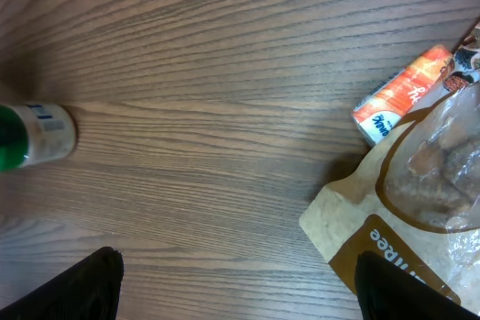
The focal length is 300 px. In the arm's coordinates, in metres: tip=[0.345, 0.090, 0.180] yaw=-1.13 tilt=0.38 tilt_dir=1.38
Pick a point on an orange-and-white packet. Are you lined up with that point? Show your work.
Orange-and-white packet: pixel (385, 106)
Going straight down, the gripper lands at: (309, 153)
Error right in the image: about 0.057 m
Error up in the image: about 0.044 m
Image right, in the arm's axes = (cos(yaw), sin(yaw)) = (cos(-1.13), sin(-1.13)) = (0.427, -0.904)
Image up, in the arm's axes = (-sin(yaw), cos(yaw)) = (0.904, 0.427)
Move = error right * image right + error up * image up = 0.057 * (0.427, -0.904) + 0.044 * (0.904, 0.427) = (0.064, -0.033) m
Goal = tip + move = (0.345, 0.090) + (0.064, -0.033) = (0.409, 0.057) m
Length of the move = sqrt(0.064^2 + (-0.033)^2) = 0.072 m
Lined up (within 0.02 m)? 0.072 >= 0.02, so no
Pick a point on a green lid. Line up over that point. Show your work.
Green lid: pixel (4, 160)
Going straight down, the gripper lands at: (309, 153)
Error right in the image: about -0.270 m
Error up in the image: about -0.008 m
Image right, in the arm's axes = (cos(yaw), sin(yaw)) = (cos(-1.13), sin(-1.13)) = (0.427, -0.904)
Image up, in the arm's axes = (-sin(yaw), cos(yaw)) = (0.904, 0.427)
Move = error right * image right + error up * image up = -0.270 * (0.427, -0.904) + (-0.008) * (0.904, 0.427) = (-0.123, 0.241) m
Goal = tip + move = (0.345, 0.090) + (-0.123, 0.241) = (0.222, 0.331) m
Length of the move = sqrt((-0.123)^2 + 0.241^2) = 0.271 m
Lined up before moving (within 0.02 m)? 0.271 >= 0.02, so no
